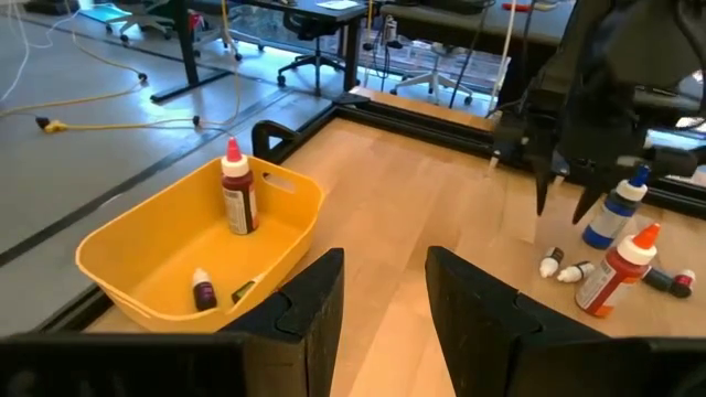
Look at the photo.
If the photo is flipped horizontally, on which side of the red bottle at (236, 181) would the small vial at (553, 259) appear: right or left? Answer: Left
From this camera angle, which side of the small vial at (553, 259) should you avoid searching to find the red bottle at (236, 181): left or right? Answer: Right
